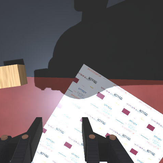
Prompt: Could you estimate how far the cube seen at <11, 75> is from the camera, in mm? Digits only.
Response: 210

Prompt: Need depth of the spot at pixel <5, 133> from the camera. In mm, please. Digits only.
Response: 249

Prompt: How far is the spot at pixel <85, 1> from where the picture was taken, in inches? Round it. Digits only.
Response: 9

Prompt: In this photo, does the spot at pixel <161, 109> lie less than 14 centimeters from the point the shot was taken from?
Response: No

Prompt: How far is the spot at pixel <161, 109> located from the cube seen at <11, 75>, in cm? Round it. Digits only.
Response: 26

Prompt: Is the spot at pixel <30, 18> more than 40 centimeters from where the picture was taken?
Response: No

